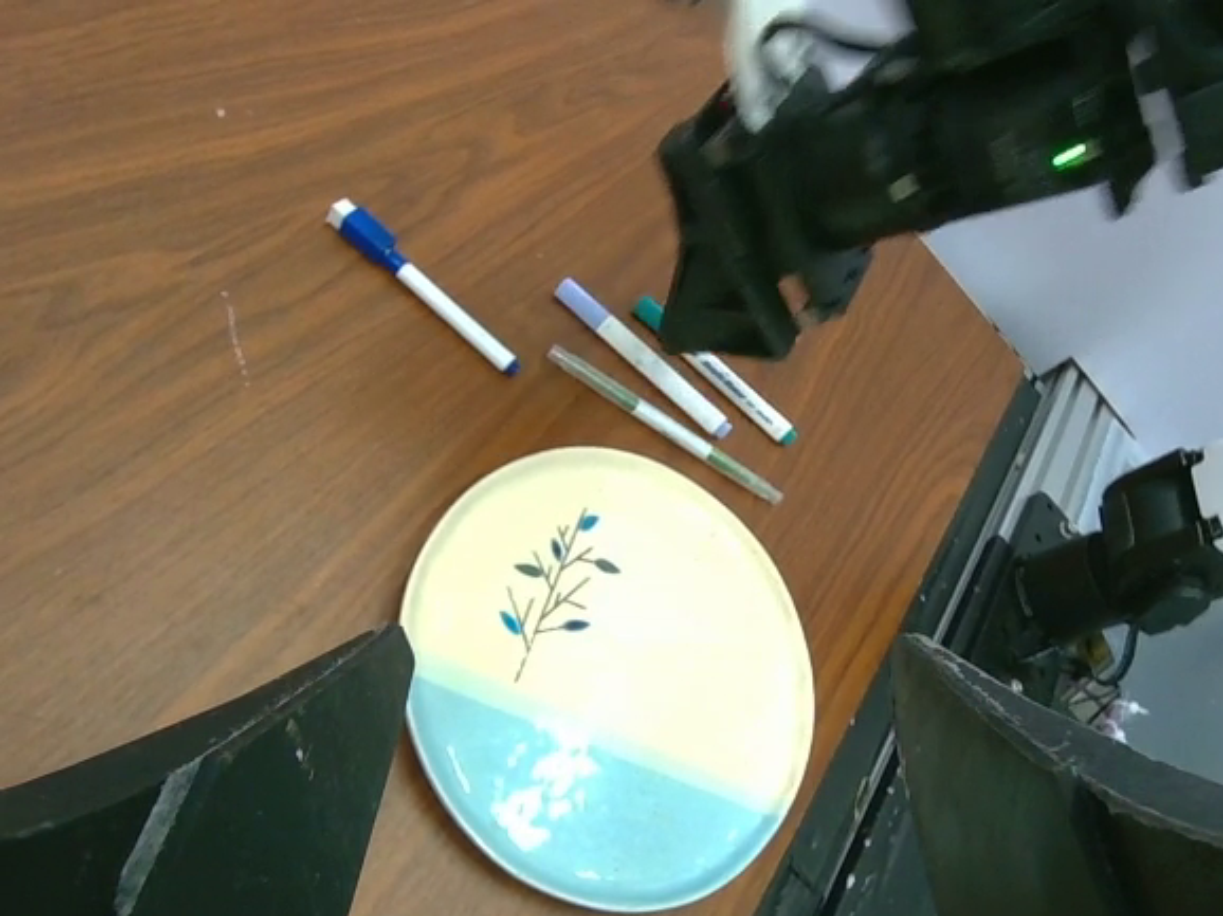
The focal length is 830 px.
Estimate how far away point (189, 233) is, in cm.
34.7
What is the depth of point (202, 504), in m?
0.310
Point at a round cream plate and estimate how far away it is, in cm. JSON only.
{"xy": [614, 688], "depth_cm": 36.9}
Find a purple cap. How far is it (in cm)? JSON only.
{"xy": [572, 295], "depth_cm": 44.4}
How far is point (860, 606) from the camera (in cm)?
48.9
